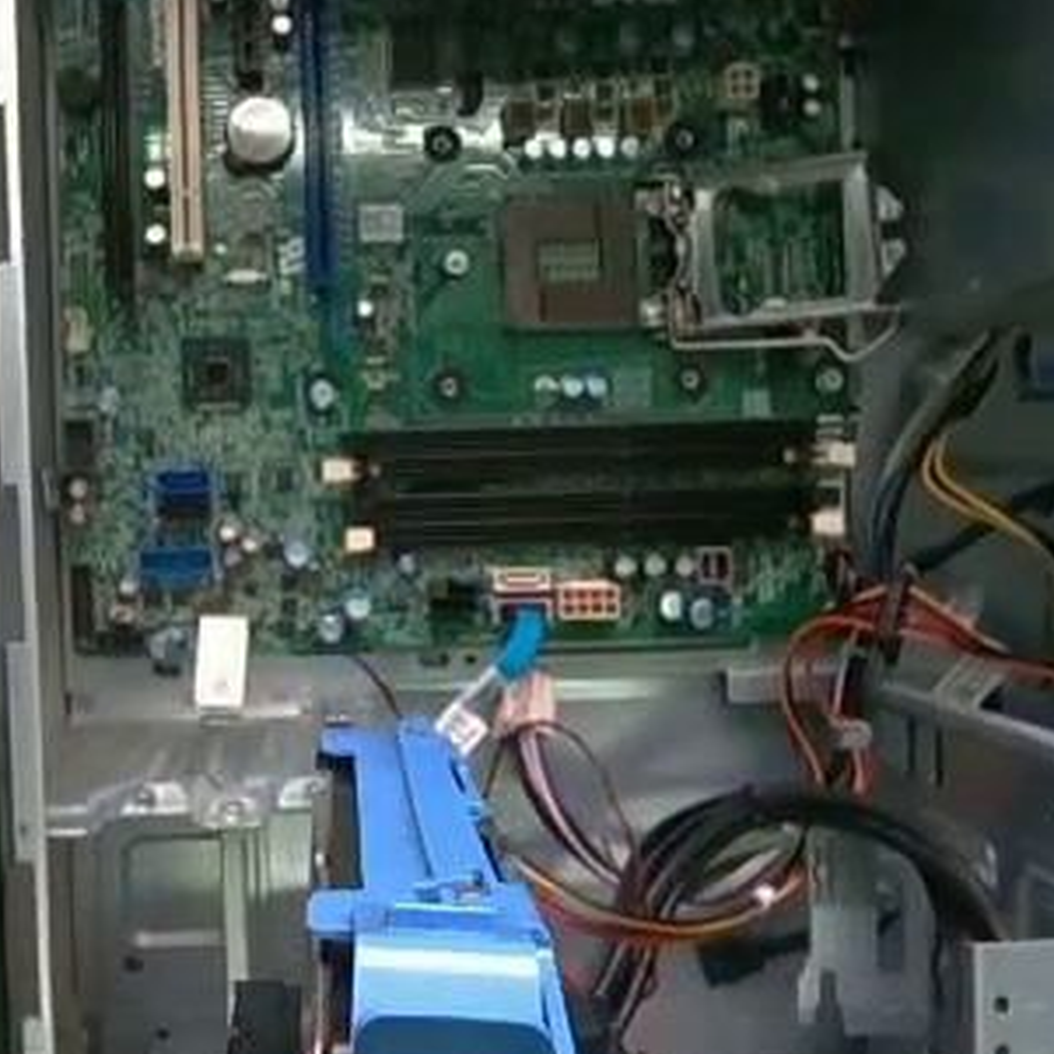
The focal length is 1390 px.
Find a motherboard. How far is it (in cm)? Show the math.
Position in the image: (474, 246)
Endpoints: (61, 264), (888, 254)
Apparent span = sqrt((888 - 61)^2 + (264 - 254)^2) = 827 px
Actual span: about 24.9 cm
Distance from the camera = focal length * actual span / apparent span = 1390 * 24.9 / 827 = 41.9 cm
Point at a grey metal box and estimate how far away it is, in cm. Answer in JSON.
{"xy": [1052, 54], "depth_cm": 32.0}
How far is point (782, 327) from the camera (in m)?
0.428
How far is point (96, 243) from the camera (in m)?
0.430
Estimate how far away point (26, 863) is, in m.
0.281
